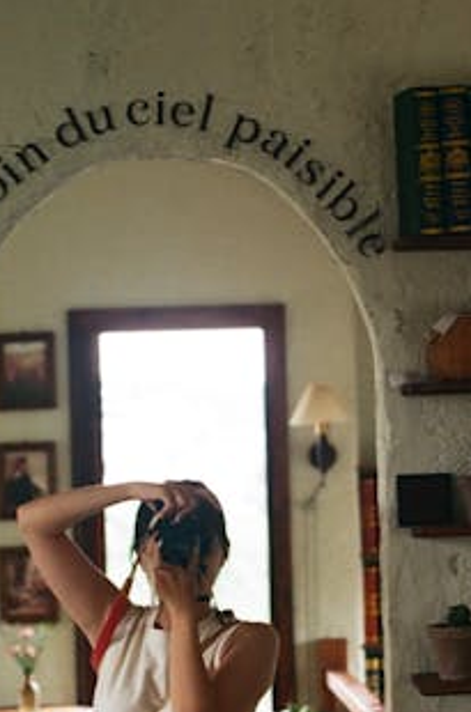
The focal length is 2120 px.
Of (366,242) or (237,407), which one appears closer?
(366,242)

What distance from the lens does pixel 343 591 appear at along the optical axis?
8.77m

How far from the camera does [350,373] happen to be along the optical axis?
8.84 m

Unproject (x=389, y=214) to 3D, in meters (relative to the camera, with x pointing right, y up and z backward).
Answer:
(0.36, 0.33, -4.99)

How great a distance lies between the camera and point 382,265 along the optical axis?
498 cm

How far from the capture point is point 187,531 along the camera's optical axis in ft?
14.0

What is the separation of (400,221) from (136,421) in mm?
4041

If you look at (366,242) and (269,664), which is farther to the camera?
(366,242)

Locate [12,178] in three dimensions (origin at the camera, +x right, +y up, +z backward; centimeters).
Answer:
(-52, 42, -494)

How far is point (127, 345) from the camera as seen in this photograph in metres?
8.88

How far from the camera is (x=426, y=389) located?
4817 millimetres

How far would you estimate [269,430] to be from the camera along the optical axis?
882 cm

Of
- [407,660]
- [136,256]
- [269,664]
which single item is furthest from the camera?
[136,256]

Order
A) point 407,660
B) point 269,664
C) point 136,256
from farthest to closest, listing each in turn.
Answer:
point 136,256 → point 407,660 → point 269,664

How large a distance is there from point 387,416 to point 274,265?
3.93 meters

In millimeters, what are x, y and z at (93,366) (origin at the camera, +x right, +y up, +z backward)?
(-595, -43, -8841)

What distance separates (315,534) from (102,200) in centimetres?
165

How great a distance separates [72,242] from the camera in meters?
8.82

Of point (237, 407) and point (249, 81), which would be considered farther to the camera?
point (237, 407)

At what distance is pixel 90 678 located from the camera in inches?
346

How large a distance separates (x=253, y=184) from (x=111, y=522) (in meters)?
1.54

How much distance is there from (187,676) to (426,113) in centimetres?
148

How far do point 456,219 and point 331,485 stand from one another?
408 centimetres
